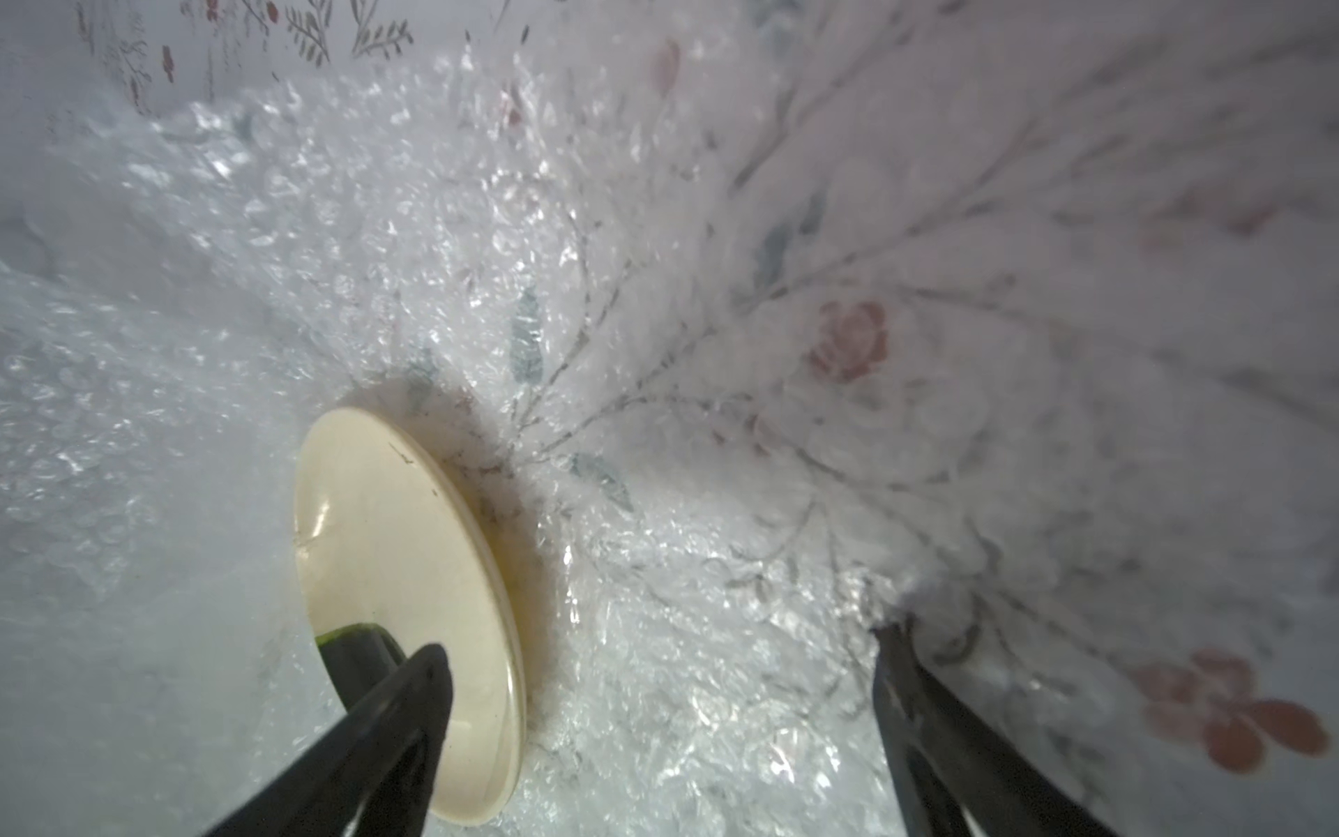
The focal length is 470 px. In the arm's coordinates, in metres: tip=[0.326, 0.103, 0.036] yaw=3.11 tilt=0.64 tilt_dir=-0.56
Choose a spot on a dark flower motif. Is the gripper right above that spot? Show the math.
Dark flower motif: at (1206, 710)
Where the gripper would land: (725, 610)
Offset right in the image ≈ 0.082 m
Offset up in the image ≈ 0.011 m (as if seen from straight overhead; perspective puts the point's pixel below the landing spot)
Image right, in the arm's axes = (cos(yaw), sin(yaw)) = (cos(3.11), sin(3.11)) = (-1.000, 0.032)
Image up, in the arm's axes = (-sin(yaw), cos(yaw)) = (-0.032, -1.000)
Move = offset right × image right + offset up × image up = 0.082 × (-1.000, 0.032) + 0.011 × (-0.032, -1.000) = (-0.082, -0.008) m
New position = tip + move = (0.326, 0.103) + (-0.082, -0.008) = (0.244, 0.095) m
Length of the move = √((-0.082)² + (-0.008)²) = 0.082 m
Lined up (within 0.02 m)? 0.082 ≥ 0.02, so no
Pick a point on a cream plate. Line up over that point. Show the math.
Cream plate: at (397, 568)
Where the gripper would land: (725, 610)
Offset right in the image ≈ -0.159 m
Offset up in the image ≈ -0.033 m (as if seen from straight overhead; perspective puts the point's pixel above the landing spot)
Image right, in the arm's axes = (cos(yaw), sin(yaw)) = (cos(3.11), sin(3.11)) = (-1.000, 0.032)
Image up, in the arm's axes = (-sin(yaw), cos(yaw)) = (-0.032, -1.000)
Move = offset right × image right + offset up × image up = -0.159 × (-1.000, 0.032) + (-0.033) × (-0.032, -1.000) = (0.160, 0.028) m
New position = tip + move = (0.326, 0.103) + (0.160, 0.028) = (0.486, 0.131) m
Length of the move = √(0.160² + 0.028²) = 0.162 m
Already lined up (within 0.02 m)? 0.162 ≥ 0.02, so no
